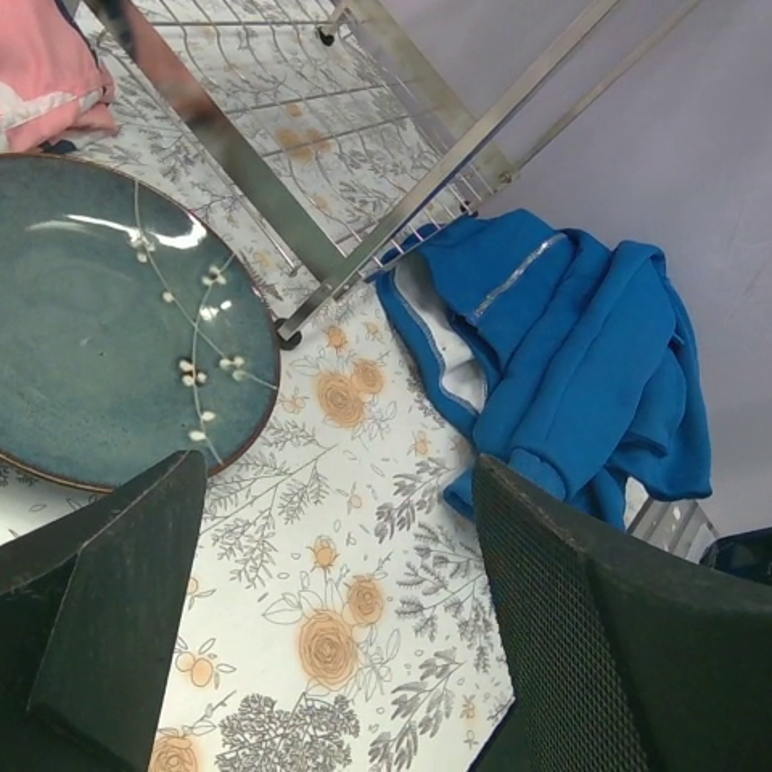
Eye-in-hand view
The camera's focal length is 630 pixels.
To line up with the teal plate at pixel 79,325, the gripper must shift left.
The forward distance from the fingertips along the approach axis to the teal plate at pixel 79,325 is 165 millimeters.
